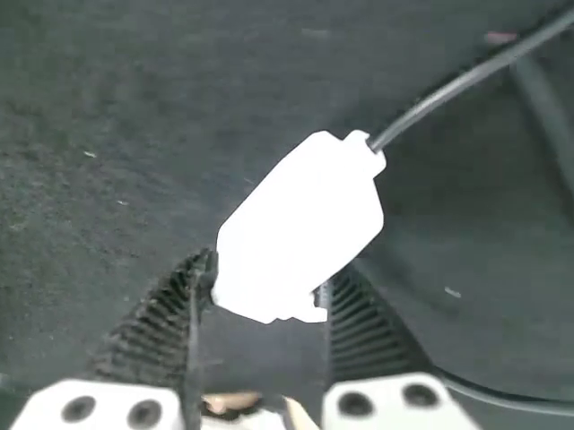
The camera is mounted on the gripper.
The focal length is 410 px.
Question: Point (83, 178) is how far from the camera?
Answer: 14.1 centimeters.

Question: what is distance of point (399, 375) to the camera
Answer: 8.0 centimeters.

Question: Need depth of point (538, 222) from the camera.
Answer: 13.6 centimeters.

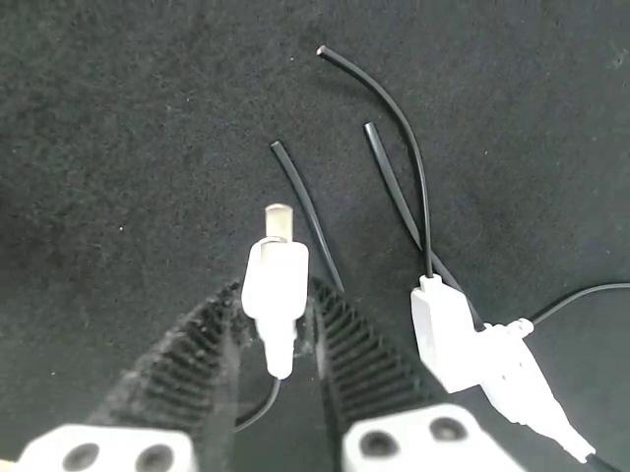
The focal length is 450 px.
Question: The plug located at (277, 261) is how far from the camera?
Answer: 12.0 centimeters.

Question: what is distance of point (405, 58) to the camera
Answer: 20.4 centimeters.

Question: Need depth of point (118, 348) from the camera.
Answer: 20.2 centimeters.

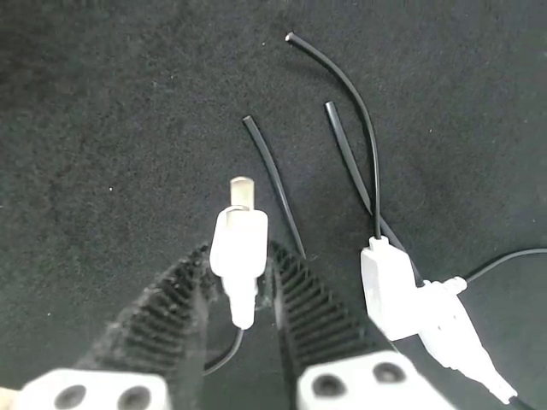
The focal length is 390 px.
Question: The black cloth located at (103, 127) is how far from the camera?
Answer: 18.2 centimeters.

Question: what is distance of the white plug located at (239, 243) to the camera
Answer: 12.1 centimeters.

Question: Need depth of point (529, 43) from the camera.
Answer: 22.6 centimeters.

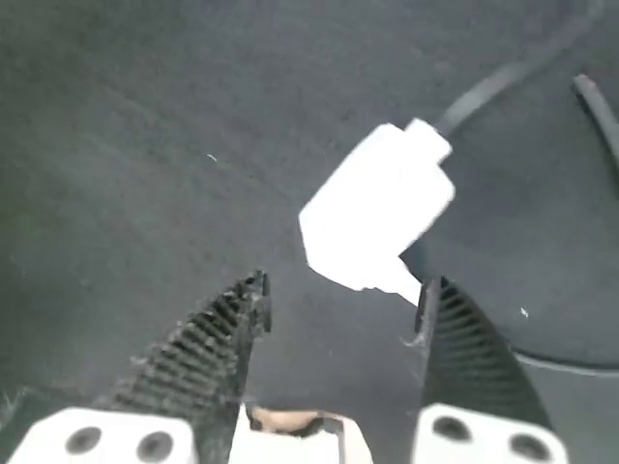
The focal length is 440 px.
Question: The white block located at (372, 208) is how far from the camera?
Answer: 16.2 centimeters.

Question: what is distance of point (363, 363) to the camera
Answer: 20.9 centimeters.

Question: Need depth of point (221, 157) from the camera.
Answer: 15.6 centimeters.

